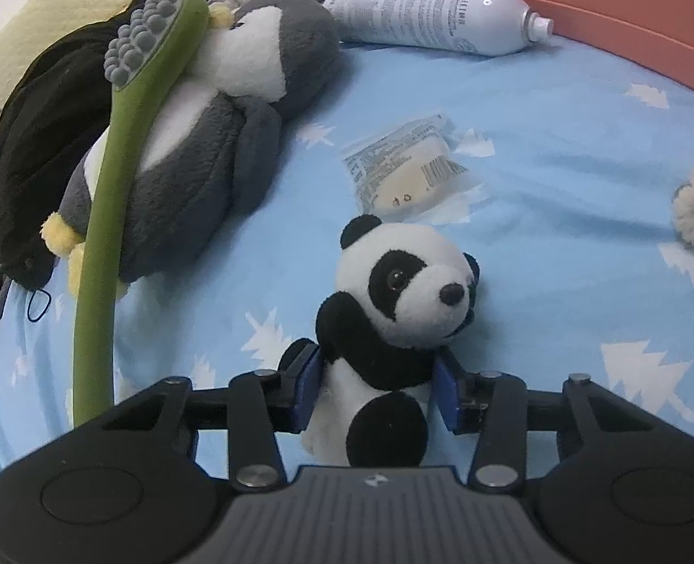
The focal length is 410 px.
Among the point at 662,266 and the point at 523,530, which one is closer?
the point at 523,530

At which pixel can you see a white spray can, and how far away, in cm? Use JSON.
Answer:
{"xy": [433, 20], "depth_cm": 27.0}

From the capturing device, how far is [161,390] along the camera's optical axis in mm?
91

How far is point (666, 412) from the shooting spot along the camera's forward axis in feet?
0.379

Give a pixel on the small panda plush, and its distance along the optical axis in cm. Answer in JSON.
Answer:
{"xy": [394, 321], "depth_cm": 13.3}

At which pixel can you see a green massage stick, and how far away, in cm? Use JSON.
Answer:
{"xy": [108, 213], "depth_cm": 22.2}

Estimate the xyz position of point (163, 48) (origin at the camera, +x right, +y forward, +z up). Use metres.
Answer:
(-0.138, 0.238, 0.166)

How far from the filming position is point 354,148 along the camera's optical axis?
27.7cm

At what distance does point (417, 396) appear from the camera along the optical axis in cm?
14.3

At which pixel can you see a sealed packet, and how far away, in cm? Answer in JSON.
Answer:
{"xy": [412, 172], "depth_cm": 21.5}

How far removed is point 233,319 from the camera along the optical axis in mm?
246

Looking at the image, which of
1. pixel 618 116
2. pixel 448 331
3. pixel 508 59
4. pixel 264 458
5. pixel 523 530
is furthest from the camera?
pixel 508 59

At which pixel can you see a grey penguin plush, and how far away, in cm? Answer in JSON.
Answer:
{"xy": [200, 148], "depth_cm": 25.6}

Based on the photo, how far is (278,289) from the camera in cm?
24.1

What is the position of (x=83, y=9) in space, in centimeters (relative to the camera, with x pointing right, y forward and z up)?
(-114.7, 113.7, 110.8)

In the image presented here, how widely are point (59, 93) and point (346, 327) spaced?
498 mm

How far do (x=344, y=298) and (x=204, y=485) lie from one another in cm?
9.1

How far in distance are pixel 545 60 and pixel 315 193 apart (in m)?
0.199

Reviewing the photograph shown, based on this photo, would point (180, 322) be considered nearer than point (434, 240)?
No

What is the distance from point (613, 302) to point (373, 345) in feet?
0.348

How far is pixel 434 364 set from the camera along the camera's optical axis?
0.138 metres

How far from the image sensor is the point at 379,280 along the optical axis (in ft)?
0.446
